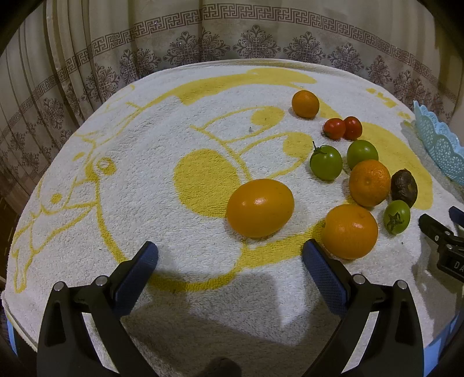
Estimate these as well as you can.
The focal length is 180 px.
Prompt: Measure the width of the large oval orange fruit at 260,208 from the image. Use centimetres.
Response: About 4.2 cm across.

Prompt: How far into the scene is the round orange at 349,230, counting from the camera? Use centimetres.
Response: Depth: 8.8 cm.

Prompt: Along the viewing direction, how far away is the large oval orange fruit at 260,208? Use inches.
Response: About 3.8 in from the camera.

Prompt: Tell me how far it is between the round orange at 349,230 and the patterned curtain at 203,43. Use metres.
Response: Just about 0.536 m.

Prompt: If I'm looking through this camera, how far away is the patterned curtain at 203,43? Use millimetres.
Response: Roughly 365 mm from the viewpoint.

